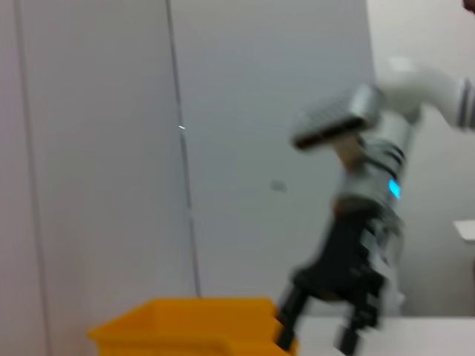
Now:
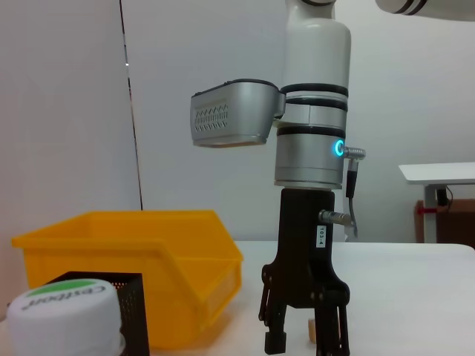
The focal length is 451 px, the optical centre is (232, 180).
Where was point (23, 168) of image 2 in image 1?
[94, 259]
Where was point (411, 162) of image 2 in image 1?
[467, 218]
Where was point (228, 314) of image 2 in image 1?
out of view
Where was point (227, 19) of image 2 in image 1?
[272, 107]
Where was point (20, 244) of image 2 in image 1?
[95, 337]
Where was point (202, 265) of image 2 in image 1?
[260, 353]
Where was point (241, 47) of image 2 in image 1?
[286, 132]
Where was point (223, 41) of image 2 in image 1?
[269, 126]
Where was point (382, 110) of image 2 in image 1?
[431, 166]
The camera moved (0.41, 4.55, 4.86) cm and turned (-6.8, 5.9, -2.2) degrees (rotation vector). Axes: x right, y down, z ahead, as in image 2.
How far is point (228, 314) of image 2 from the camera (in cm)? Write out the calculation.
Same point in image 1: out of view, so can't triangulate
Depth ≈ 54.5 cm
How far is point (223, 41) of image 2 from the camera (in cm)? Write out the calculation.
Same point in image 1: (269, 126)
Lens distortion: small
Corrected for the turn = (269, 126) rotated by (6.8, -5.9, 2.2) degrees = (226, 72)
Parallax in y = 72 − 41 = 31 px
Pixels from centre = 72 − 180 = -108 px
Depth = (focal length × move down − pixels from centre × move ahead) / parallax = (451 × 4.55 − (-108) × 4.86) / 31 = (2052.05 − (-524.88)) / 31 = 2576.93 / 31 = 83.1 cm
